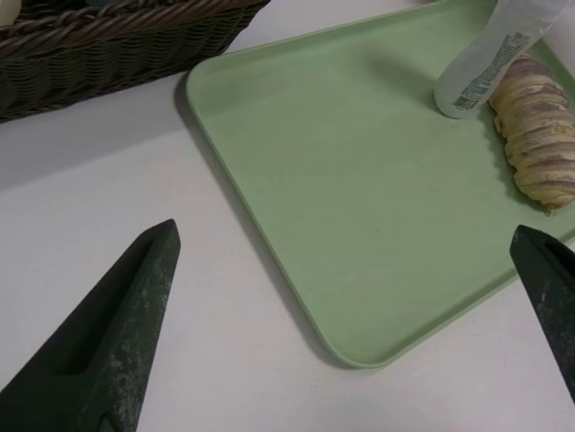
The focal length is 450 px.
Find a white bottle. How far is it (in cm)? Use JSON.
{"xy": [486, 62], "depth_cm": 34.9}
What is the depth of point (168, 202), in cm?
31.6
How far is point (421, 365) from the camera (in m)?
0.32
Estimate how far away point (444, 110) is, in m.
0.40
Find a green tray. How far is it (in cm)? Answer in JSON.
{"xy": [356, 207], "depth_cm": 34.9}
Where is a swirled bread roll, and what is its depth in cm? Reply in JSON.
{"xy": [539, 133], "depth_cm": 37.6}
